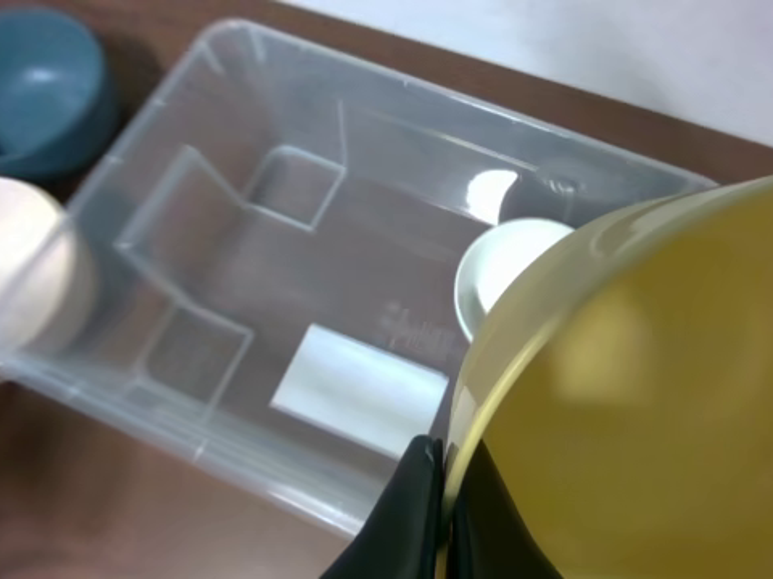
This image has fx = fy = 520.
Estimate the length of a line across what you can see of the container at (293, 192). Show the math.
Actual size ≈ 27.2 cm
Opposite edges: (248, 487), (437, 87)
Size in the image = √((437 - 248)² + (487 - 87)²) = 442 px
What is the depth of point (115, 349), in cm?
42.4
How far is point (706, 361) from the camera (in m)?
0.136
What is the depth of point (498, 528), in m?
0.064
